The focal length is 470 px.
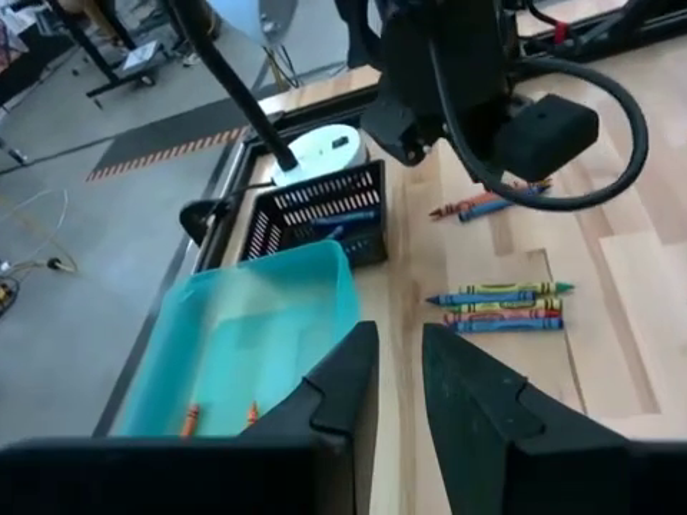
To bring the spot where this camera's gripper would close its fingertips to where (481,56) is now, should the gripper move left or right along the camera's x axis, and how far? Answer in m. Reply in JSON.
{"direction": "right", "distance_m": 0.055}

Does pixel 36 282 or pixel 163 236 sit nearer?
pixel 163 236

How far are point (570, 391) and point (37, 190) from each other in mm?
3858

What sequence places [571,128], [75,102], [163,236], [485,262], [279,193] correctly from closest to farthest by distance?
[571,128]
[485,262]
[279,193]
[163,236]
[75,102]

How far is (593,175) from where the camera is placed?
1.426 feet

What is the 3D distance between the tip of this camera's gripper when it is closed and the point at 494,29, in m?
0.179

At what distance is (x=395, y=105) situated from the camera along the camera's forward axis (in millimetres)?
315

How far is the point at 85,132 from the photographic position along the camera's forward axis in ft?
12.370

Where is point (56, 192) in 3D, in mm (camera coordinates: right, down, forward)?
(-1953, -443, 3211)

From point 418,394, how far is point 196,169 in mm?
2533

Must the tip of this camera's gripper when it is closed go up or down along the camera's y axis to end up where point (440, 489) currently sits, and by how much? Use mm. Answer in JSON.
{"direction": "down", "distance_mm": 137}

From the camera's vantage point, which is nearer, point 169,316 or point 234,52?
point 169,316

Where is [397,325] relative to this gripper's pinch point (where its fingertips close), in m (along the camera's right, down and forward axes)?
(0.034, 0.040, 0.301)

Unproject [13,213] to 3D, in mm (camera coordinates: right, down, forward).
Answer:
(-2240, -296, 3206)

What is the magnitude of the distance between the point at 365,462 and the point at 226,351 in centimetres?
42.0

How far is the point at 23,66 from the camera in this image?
5.031 metres

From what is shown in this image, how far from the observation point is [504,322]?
36.4cm

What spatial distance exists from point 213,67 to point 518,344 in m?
0.415

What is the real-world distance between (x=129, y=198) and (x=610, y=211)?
279.1 centimetres

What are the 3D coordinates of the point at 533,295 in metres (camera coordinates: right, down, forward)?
(0.154, 0.031, 0.369)

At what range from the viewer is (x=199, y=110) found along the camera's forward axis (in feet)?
10.509

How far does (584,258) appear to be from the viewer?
38.0cm

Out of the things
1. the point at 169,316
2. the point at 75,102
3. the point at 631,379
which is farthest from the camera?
the point at 75,102

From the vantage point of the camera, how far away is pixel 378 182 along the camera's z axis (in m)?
0.501

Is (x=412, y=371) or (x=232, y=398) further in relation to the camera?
(x=232, y=398)

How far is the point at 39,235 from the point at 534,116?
325.7 centimetres

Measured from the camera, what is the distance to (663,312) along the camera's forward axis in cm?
32.6
